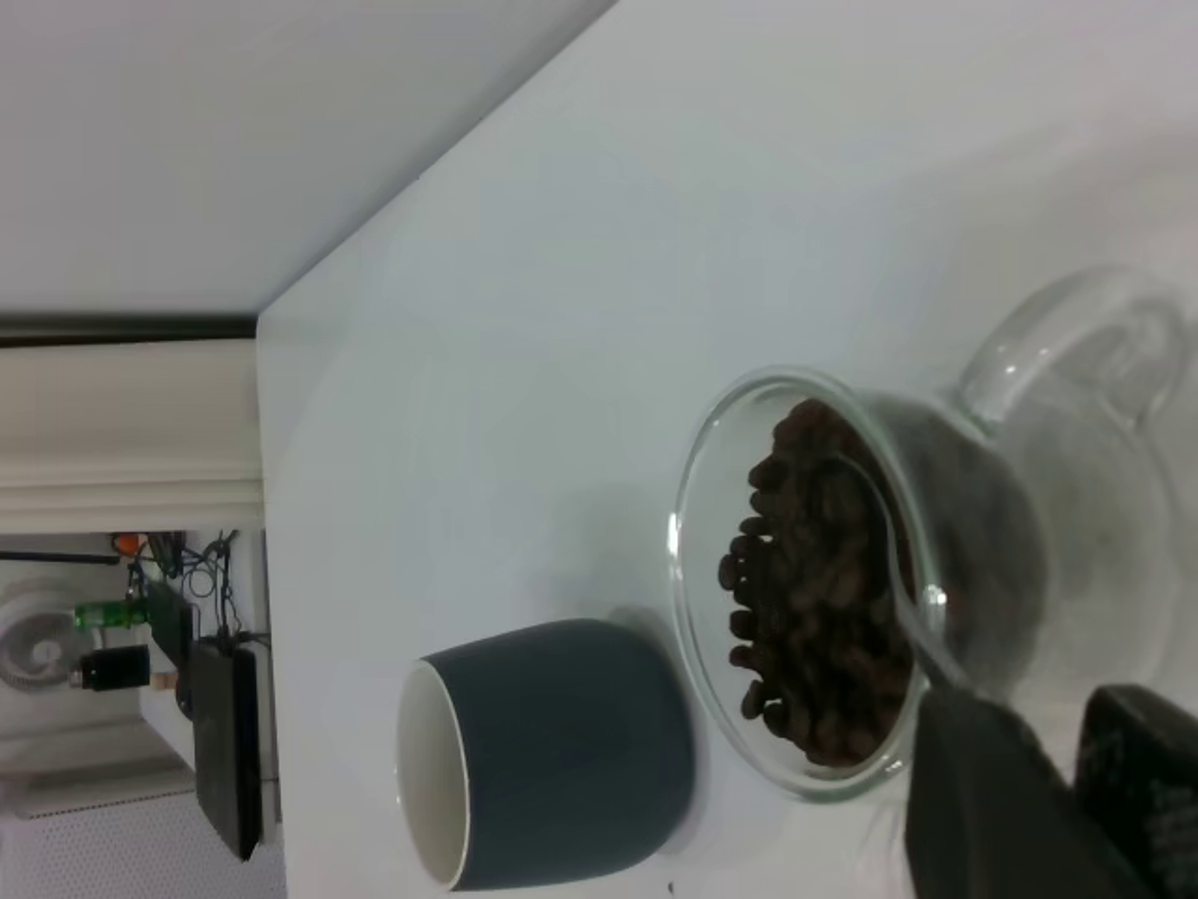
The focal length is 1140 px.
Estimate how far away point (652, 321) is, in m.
0.425
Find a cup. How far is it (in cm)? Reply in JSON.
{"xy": [547, 748], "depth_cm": 38.0}
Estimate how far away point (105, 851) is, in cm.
276.7
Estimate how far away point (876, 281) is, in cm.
31.8
